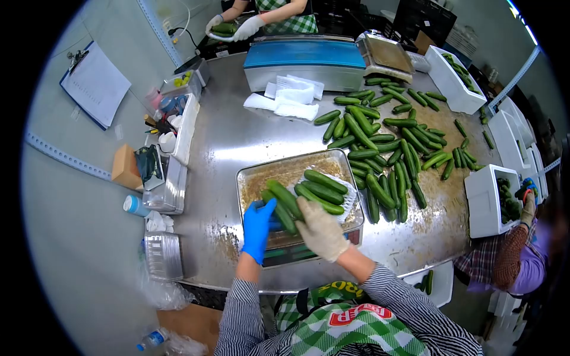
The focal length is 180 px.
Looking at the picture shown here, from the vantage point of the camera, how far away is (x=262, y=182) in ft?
1.696

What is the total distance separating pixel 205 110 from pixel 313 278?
884 mm

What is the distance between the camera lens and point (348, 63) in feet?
2.009

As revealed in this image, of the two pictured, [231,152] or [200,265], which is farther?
[231,152]

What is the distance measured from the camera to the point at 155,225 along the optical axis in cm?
55.1

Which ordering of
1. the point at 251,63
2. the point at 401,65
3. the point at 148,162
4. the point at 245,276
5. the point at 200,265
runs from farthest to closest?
the point at 401,65
the point at 251,63
the point at 200,265
the point at 148,162
the point at 245,276

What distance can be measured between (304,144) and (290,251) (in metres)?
0.386

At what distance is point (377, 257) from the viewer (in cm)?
54.5

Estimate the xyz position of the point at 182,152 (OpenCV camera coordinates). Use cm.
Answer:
(-45.6, -10.8, 61.1)

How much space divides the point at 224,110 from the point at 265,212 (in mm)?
623

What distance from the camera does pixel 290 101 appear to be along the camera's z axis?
71.3 cm

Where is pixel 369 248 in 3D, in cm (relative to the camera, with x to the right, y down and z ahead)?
(24.7, 23.3, 55.8)

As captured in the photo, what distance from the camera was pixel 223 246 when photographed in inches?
21.96

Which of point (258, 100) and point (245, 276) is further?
point (258, 100)

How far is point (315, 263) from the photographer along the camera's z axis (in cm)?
53.9

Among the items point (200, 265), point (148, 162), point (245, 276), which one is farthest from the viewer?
point (200, 265)

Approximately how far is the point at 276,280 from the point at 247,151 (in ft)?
1.583

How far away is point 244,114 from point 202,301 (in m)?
0.832

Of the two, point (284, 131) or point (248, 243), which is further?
point (284, 131)

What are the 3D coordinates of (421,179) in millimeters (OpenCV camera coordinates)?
(511, -1, 625)

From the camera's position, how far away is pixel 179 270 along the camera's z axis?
0.497 metres

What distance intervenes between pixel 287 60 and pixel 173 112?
52.8 cm

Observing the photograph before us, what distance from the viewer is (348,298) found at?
0.393 metres
